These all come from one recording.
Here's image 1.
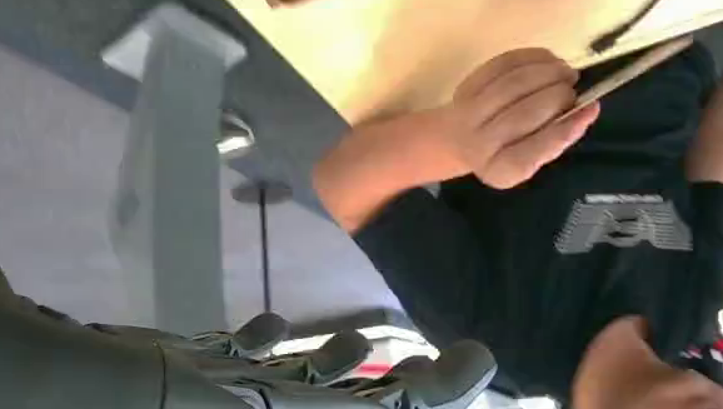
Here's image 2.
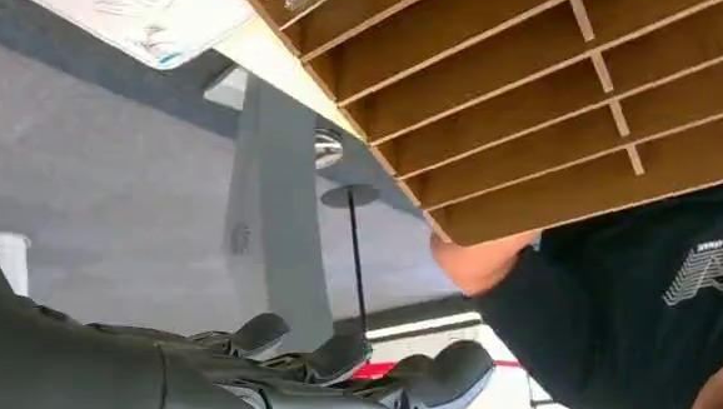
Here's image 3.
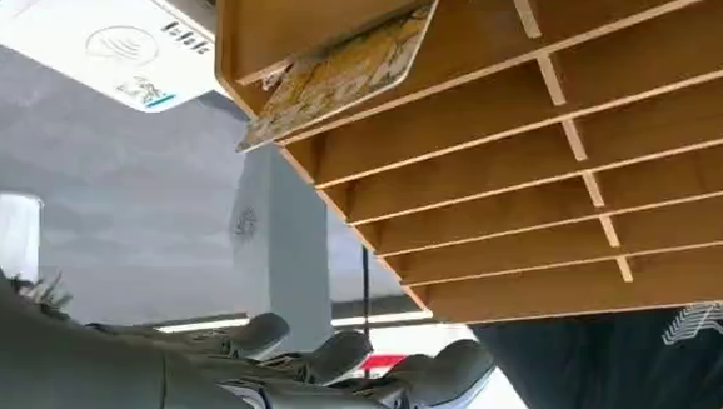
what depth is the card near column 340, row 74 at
about 14.6 cm
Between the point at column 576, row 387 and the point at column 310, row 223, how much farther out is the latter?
about 75.5 cm
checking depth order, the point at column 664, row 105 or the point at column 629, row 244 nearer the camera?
the point at column 664, row 105
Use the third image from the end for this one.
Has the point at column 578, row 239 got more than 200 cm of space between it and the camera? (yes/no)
no
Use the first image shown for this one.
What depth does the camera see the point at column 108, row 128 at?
about 188.6 cm
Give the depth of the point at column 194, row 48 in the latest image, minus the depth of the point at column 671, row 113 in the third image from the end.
-52.6 cm
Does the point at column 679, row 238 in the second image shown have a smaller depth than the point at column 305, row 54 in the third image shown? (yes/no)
no
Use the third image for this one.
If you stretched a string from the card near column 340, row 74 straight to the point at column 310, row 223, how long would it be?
about 131.5 cm
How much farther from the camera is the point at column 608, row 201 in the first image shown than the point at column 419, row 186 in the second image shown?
45.9 cm
